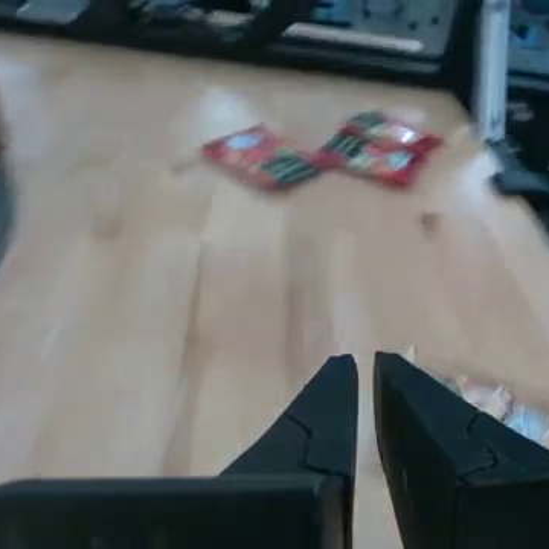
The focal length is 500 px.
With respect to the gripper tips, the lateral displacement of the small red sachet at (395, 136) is 2.3 inches right.
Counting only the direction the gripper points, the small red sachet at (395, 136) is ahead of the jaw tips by 13.2 inches.
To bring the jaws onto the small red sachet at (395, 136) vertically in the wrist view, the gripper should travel 1.1 inches up.
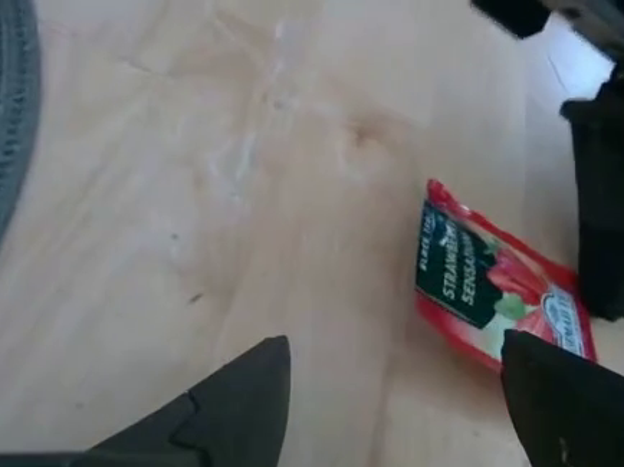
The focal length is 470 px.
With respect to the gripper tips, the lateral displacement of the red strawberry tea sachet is 1.4 inches right.
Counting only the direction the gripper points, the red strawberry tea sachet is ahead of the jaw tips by 1.5 inches.
